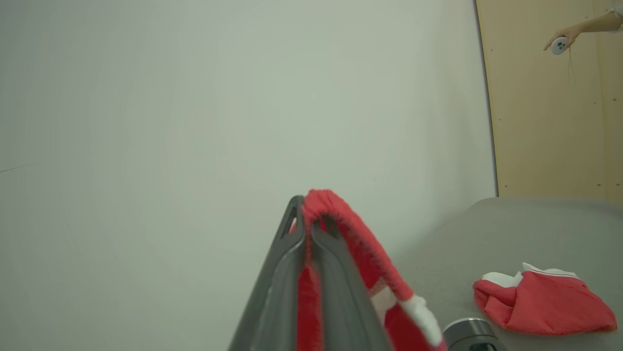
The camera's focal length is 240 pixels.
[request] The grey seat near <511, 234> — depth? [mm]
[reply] 811mm
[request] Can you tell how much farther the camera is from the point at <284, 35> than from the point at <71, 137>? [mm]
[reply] 264mm
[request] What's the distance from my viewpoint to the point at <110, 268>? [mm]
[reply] 534mm
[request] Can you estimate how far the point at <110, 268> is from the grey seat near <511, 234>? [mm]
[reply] 1212mm
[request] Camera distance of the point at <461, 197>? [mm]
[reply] 1362mm
